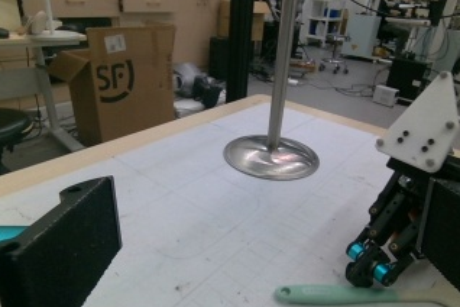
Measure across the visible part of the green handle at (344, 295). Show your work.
Physical size: about 10.9 cm
Edge pixels: (275, 295), (397, 295)
Size in pixels = 397 - 275 = 122 px
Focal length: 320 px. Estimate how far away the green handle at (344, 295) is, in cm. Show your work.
Distance = focal length * physical size / size in pixels = 320 * 10.9 / 122 = 28.6 cm
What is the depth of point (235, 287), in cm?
27.3
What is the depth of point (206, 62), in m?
3.437
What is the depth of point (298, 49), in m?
4.273
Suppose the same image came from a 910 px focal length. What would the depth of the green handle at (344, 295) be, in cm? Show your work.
Distance = focal length * physical size / size in pixels = 910 * 10.9 / 122 = 81.3 cm
